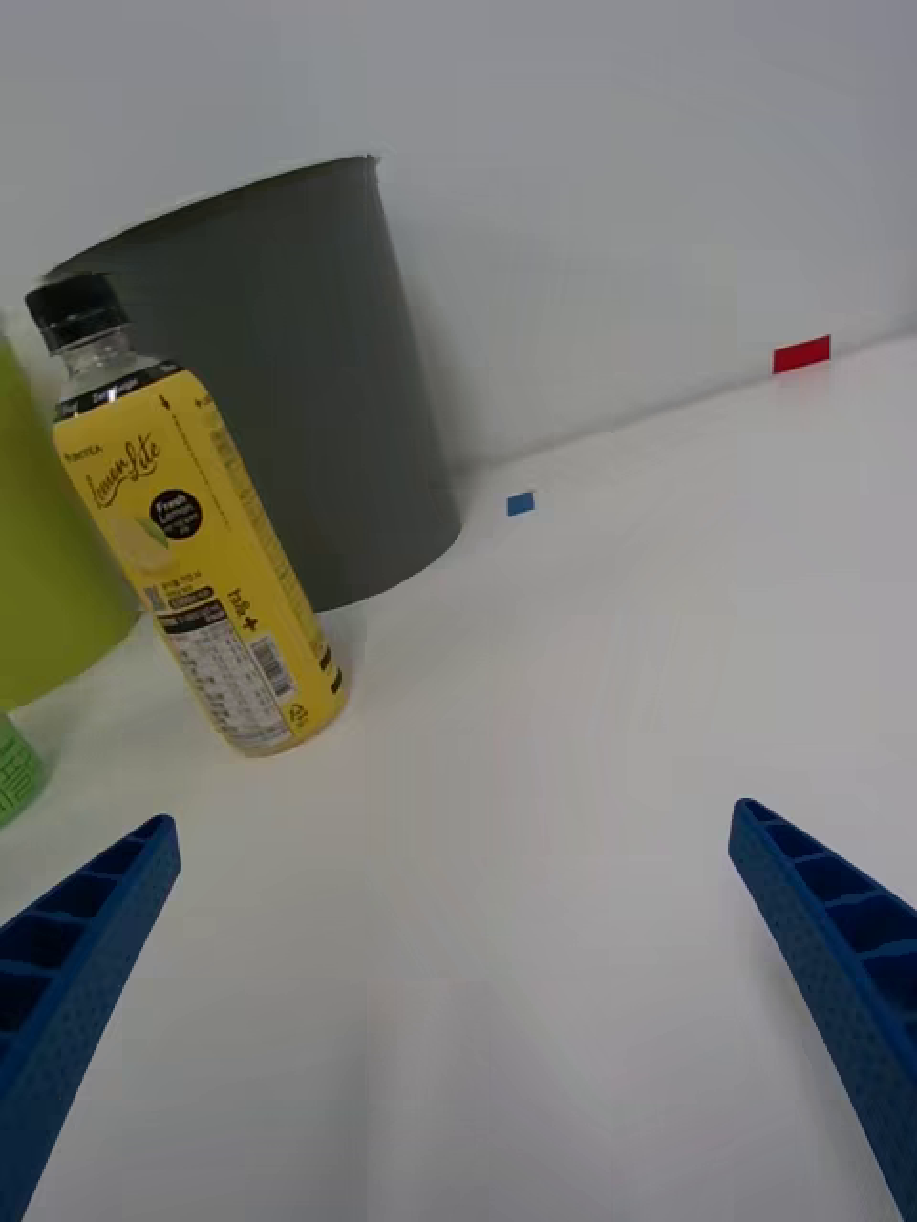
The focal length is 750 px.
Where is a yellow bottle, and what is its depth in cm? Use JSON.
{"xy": [201, 554], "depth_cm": 29.6}
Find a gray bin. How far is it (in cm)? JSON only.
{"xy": [287, 382], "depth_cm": 39.9}
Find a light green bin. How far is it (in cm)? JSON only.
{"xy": [39, 554], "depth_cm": 49.2}
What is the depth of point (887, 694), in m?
0.246
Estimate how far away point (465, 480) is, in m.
0.610
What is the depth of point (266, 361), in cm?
39.2
